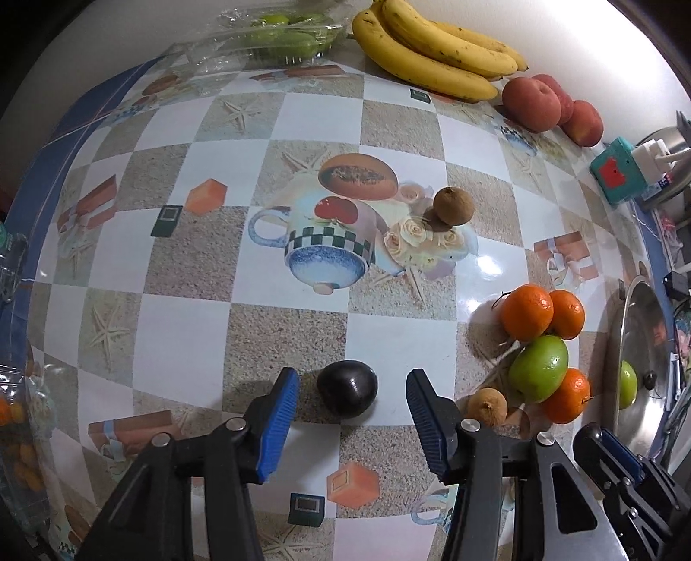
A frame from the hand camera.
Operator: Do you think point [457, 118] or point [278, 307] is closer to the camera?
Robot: Point [278, 307] is closest.
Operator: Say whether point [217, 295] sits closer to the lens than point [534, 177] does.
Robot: yes
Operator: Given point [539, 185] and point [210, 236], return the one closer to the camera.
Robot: Point [210, 236], it seems.
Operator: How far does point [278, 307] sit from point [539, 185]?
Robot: About 25.5 centimeters.
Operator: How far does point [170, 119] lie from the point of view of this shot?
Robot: The depth is 15.6 centimeters.
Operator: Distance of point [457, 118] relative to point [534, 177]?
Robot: Somewhere around 9.3 centimeters.
